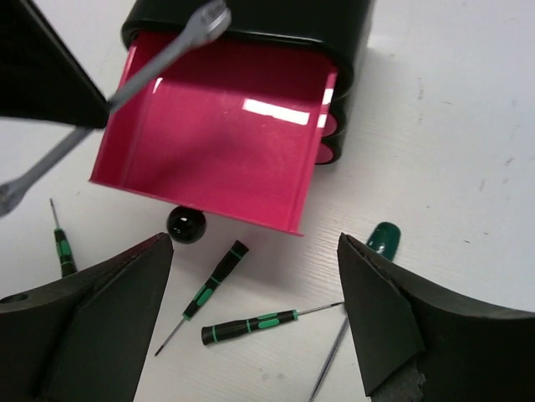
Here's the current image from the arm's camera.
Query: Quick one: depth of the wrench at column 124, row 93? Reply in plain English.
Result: Maybe 192mm.
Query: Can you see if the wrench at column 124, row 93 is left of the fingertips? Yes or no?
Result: Yes.
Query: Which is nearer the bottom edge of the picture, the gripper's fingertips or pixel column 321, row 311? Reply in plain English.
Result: Pixel column 321, row 311 is closer to the bottom edge than the gripper's fingertips.
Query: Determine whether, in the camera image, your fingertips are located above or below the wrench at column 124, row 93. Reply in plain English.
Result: The fingertips appear below the wrench at column 124, row 93 in the camera image.
